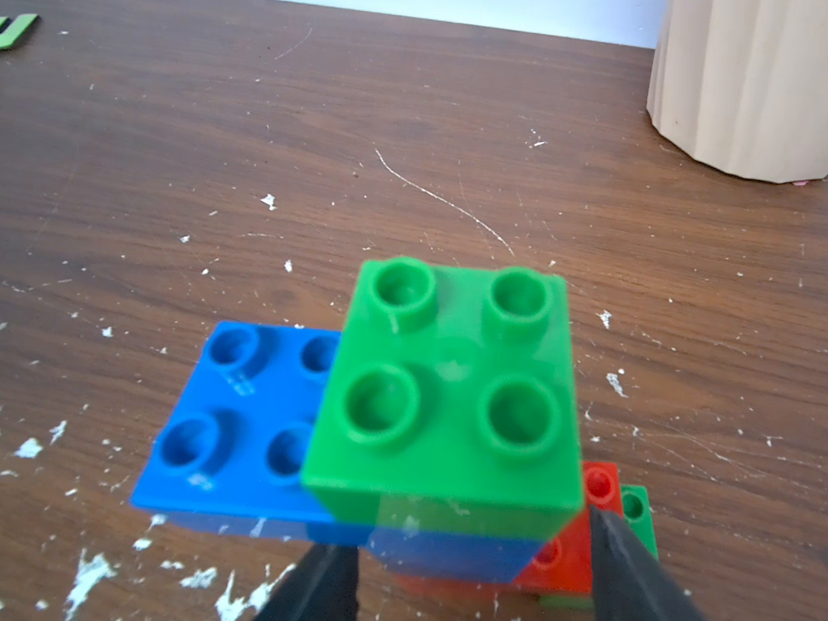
<question>In the photo, does the oblong blue head brick at (238, 420) appear to the left of the hand?</question>
<answer>Yes.</answer>
<question>Robot, how far up or down in your own frame do you need to shift to line up with the oblong blue head brick at (238, 420), in millimetres? Roughly is fine.</question>
<answer>Up by 41 millimetres.</answer>
